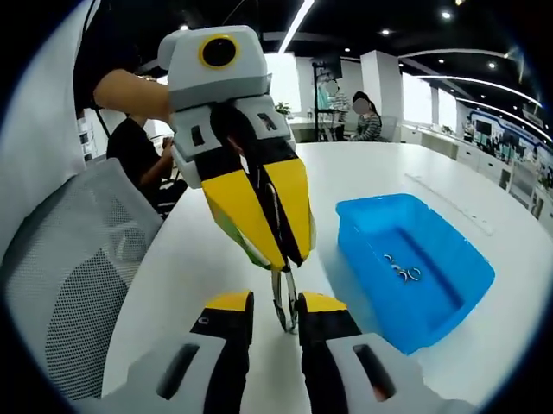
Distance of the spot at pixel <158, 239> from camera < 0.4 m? Yep
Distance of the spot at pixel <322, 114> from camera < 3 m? Yep
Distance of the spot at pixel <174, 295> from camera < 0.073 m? Nope
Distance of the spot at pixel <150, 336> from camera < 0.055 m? Nope
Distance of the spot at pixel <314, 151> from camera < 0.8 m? Yep
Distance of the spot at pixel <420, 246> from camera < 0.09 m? Nope
